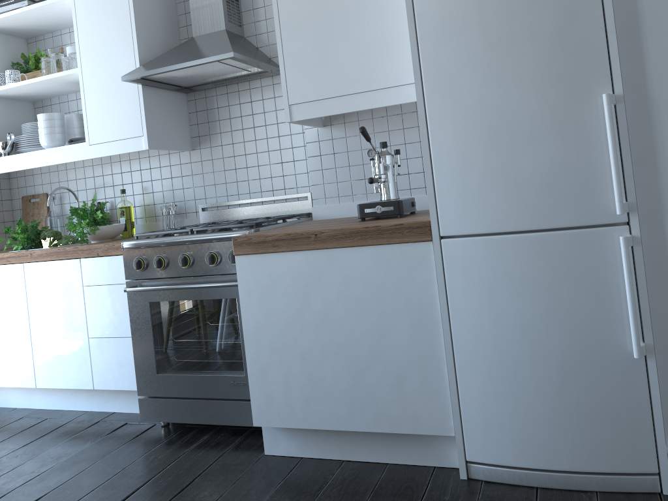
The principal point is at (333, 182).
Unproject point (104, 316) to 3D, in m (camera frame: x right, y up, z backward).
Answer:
(-1.16, -0.68, -2.90)

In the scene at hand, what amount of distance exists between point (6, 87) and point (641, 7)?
320 cm

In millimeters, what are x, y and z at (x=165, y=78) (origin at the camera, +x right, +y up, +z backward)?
(-877, 538, -2986)

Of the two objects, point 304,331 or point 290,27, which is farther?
point 290,27

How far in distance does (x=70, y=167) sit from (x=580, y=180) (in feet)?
10.00

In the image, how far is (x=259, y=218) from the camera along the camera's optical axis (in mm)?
2950

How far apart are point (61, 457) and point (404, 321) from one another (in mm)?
1661

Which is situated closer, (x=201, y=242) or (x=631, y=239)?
(x=631, y=239)

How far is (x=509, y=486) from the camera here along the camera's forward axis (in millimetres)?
1854

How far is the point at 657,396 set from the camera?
1715 millimetres

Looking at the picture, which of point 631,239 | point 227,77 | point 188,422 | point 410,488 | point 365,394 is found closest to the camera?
point 631,239

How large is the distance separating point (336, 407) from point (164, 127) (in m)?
1.74

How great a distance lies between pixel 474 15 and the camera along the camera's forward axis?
1.86 m

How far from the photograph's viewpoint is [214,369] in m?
2.50

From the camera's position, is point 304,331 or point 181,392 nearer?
point 304,331

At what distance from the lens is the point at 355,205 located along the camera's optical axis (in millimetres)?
2779

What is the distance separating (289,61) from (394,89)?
49cm

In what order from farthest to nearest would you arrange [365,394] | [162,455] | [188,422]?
1. [188,422]
2. [162,455]
3. [365,394]

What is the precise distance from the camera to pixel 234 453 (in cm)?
234

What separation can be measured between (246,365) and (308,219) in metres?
0.91

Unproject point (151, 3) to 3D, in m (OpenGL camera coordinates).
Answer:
(-0.98, 0.96, -3.08)

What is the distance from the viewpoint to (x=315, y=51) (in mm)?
2429

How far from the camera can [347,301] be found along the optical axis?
6.79ft
